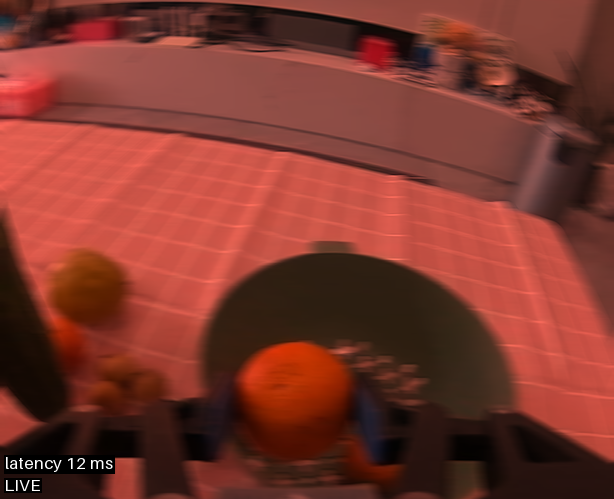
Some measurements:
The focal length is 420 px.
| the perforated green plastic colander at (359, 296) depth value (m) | 0.32 |
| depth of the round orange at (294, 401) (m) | 0.12 |
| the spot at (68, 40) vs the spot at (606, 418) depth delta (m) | 1.45 |
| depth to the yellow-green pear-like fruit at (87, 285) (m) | 0.29 |
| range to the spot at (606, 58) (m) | 1.49 |
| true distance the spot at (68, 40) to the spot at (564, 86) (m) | 2.46 |
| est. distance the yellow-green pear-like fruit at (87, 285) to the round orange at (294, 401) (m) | 0.24 |
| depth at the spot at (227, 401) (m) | 0.12 |
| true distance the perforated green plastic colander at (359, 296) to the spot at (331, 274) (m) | 0.03 |
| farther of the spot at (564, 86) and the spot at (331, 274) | spot at (564, 86) |
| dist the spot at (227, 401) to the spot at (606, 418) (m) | 0.38 |
